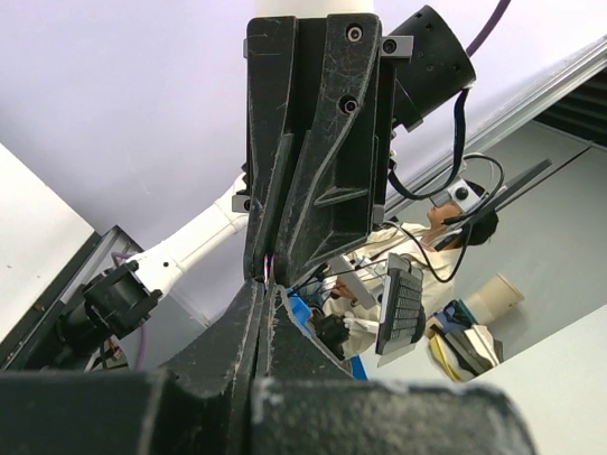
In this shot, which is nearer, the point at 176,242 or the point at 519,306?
the point at 176,242

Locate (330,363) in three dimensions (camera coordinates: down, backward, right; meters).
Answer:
(0.025, -0.081, 0.005)

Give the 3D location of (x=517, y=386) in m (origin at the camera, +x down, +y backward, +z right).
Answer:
(0.832, -2.331, 1.125)

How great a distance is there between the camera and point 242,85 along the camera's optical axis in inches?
29.99

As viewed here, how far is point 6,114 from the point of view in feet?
2.40

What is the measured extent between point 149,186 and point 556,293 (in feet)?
9.23

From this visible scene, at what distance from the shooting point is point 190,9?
701mm

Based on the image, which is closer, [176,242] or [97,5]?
[176,242]

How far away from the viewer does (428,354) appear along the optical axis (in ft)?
9.24

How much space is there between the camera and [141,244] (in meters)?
0.86

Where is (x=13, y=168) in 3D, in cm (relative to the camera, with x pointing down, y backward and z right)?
(-9.7, -69.5, -47.5)

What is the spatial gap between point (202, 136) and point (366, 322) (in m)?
0.98

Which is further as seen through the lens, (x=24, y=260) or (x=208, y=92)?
(x=208, y=92)

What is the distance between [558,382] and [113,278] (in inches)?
93.74

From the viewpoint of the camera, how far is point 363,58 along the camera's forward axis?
0.612 feet

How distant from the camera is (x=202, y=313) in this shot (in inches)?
36.26

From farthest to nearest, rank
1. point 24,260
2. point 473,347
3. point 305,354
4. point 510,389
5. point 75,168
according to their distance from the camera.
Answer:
1. point 473,347
2. point 510,389
3. point 75,168
4. point 24,260
5. point 305,354

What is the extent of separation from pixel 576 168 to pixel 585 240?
86.7 centimetres

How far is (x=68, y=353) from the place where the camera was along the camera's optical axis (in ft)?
1.80

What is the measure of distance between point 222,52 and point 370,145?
0.61 meters

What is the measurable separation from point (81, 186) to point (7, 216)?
19.1 cm

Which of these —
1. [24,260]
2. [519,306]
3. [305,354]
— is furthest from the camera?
[519,306]

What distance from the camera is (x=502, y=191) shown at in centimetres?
73.8
